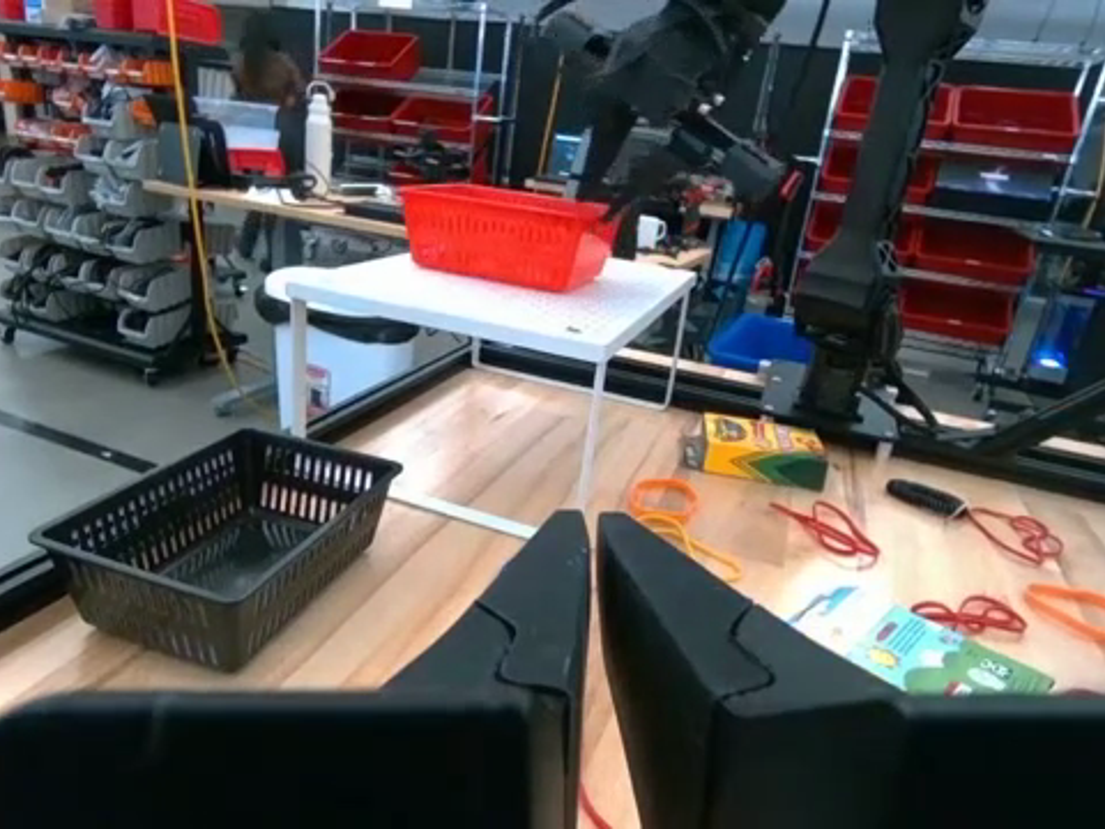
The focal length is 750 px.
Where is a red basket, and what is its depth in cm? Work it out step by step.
Position in the image: (512, 238)
Edge pixels: (407, 220), (609, 253)
Apparent span = sqrt((609 - 407)^2 + (253 - 220)^2) = 205 px
True span: about 15.5 cm
Distance from the camera = focal length * true span / apparent span = 750 * 15.5 / 205 = 56.7 cm
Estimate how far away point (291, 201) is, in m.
2.240
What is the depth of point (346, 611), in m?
0.389
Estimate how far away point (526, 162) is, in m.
4.217
